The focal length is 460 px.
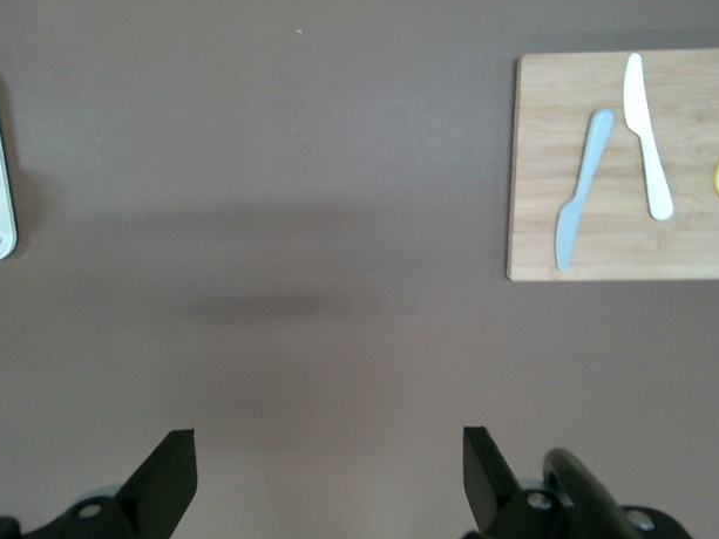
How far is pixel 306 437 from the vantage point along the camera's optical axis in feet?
1.898

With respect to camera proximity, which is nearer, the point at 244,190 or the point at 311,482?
the point at 244,190

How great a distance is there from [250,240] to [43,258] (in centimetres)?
25.2

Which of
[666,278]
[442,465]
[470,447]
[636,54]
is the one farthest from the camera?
[442,465]

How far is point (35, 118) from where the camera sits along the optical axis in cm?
50.1

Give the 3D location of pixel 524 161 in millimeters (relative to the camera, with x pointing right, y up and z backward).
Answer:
(177, 116, -483)

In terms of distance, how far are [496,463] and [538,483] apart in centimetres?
1.3

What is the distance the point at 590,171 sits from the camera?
48.0cm

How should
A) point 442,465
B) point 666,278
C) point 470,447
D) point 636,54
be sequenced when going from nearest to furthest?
1. point 470,447
2. point 636,54
3. point 666,278
4. point 442,465

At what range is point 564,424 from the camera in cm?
56.3

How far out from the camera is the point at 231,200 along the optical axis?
1.690ft

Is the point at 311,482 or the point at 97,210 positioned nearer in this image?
the point at 97,210

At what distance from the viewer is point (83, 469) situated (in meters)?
0.600

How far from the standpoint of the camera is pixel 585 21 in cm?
46.2

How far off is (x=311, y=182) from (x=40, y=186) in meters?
0.314

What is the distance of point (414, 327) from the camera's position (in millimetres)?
541

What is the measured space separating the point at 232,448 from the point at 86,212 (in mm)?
341

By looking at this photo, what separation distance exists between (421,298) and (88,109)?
1.408 ft

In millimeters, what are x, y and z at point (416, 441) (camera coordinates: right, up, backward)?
(73, -218, -574)

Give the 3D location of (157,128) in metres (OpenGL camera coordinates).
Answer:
(-0.223, 0.157, -0.500)

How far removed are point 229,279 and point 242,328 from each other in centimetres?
6.2

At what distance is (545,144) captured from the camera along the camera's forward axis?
479mm

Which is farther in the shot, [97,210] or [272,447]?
[272,447]
